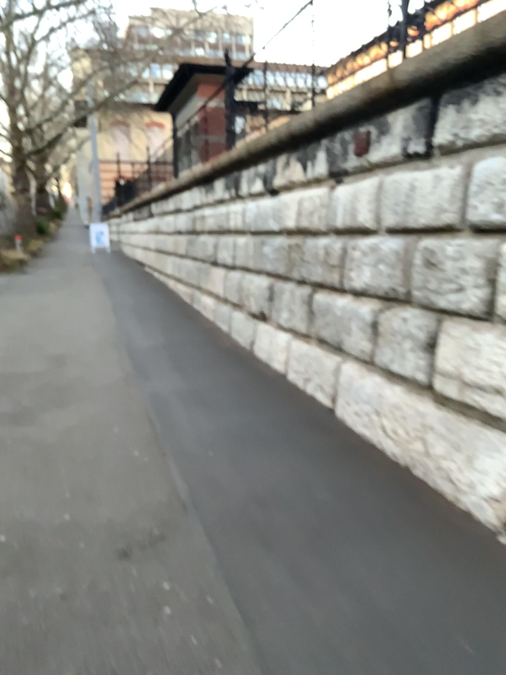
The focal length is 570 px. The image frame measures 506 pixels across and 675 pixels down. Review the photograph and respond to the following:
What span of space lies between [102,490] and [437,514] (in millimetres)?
1809

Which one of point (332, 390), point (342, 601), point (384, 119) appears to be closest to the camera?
point (342, 601)

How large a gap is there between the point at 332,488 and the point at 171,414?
1.68 m

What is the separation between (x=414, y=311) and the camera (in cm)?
353

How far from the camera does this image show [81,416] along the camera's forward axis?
4.46 m

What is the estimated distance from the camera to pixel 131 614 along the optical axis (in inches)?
84.9

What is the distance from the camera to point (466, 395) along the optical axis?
3.00 metres

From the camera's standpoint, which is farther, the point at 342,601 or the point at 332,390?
the point at 332,390

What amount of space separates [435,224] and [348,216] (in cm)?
118

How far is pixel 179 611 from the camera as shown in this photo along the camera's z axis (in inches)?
85.3

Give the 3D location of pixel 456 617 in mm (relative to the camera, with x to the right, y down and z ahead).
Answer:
(769, 1081, 2150)

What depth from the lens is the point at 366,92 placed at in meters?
3.94

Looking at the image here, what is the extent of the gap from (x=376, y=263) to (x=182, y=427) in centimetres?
182

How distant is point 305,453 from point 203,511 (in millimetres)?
975

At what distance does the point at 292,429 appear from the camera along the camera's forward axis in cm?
412

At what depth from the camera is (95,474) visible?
11.2 ft

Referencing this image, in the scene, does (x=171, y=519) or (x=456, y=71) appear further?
(x=456, y=71)

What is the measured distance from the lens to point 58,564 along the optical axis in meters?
2.51

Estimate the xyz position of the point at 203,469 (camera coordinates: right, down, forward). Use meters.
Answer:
(-0.30, 0.84, 3.44)

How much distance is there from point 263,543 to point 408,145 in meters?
2.56

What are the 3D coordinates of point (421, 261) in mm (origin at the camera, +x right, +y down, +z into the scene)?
(1015, -412, 3410)

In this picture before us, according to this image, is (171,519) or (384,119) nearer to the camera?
(171,519)

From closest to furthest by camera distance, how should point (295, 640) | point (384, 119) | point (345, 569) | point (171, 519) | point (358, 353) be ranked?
point (295, 640) → point (345, 569) → point (171, 519) → point (384, 119) → point (358, 353)
